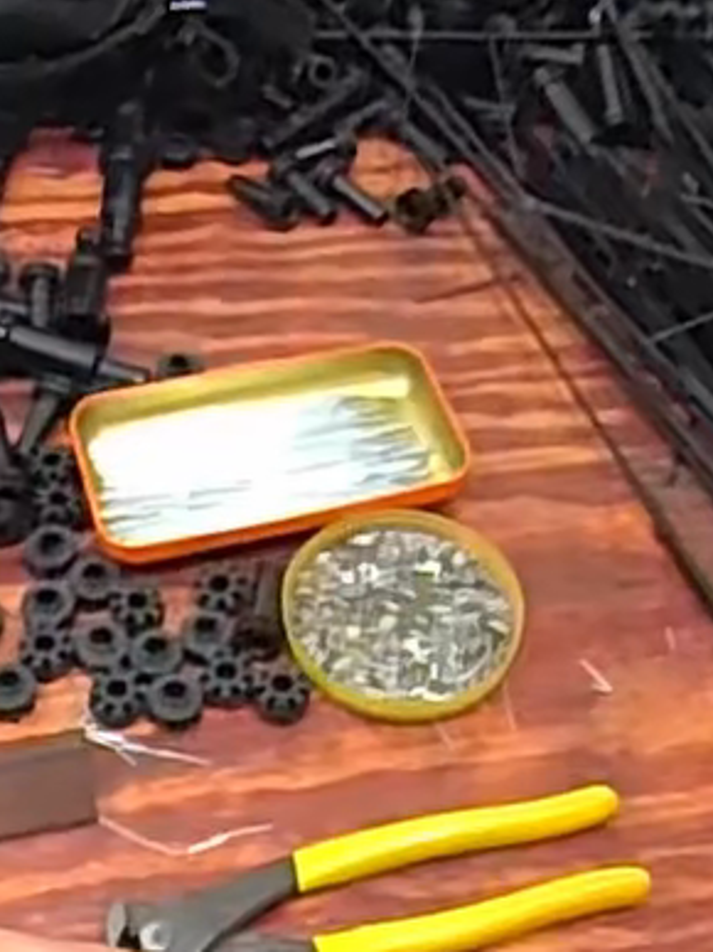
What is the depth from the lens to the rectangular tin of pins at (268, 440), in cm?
59.0
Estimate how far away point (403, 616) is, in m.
0.547
